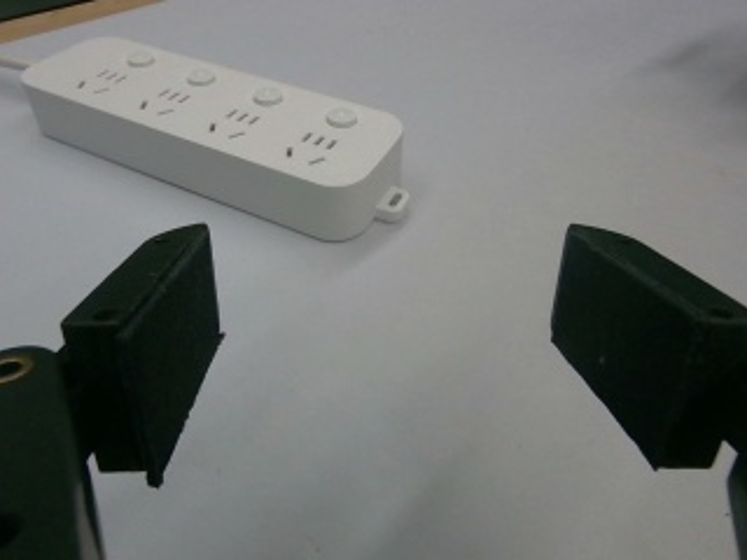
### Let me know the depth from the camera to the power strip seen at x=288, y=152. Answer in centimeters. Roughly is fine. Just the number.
23

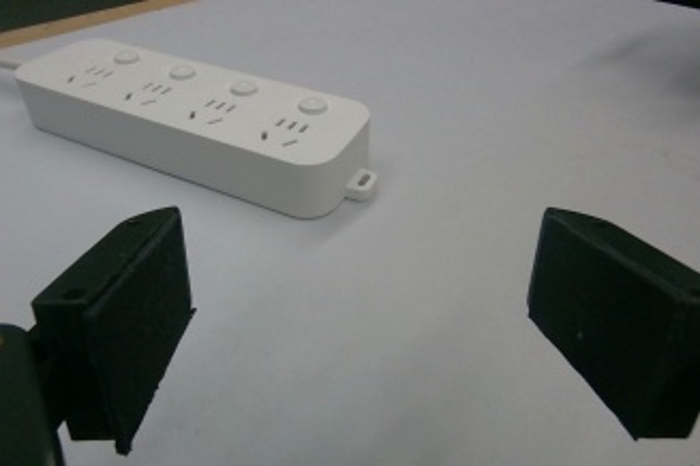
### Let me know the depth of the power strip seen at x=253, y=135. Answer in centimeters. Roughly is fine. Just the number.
22

